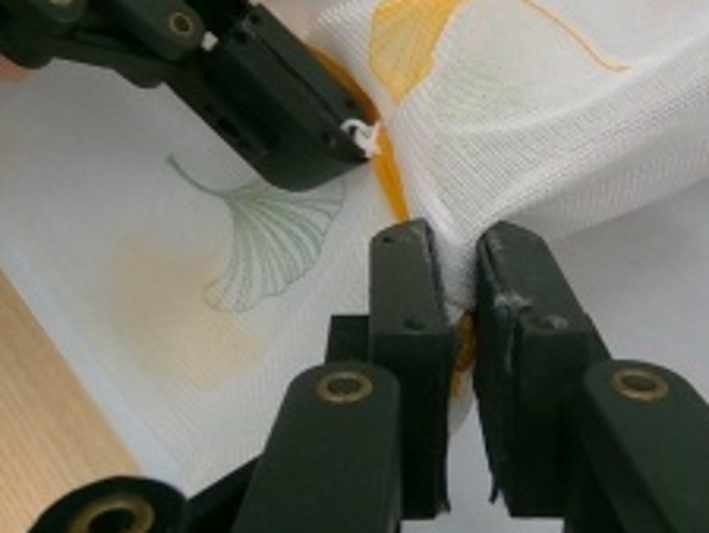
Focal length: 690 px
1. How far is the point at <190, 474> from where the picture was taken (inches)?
I'd say 6.9 inches.
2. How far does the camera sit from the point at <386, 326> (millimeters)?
The point at <386, 326> sits about 78 millimeters away.
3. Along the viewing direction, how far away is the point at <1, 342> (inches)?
Maybe 8.7 inches.
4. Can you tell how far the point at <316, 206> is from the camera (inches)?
Around 7.4 inches.
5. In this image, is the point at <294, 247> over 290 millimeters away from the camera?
No.
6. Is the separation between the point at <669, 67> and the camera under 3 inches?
No.
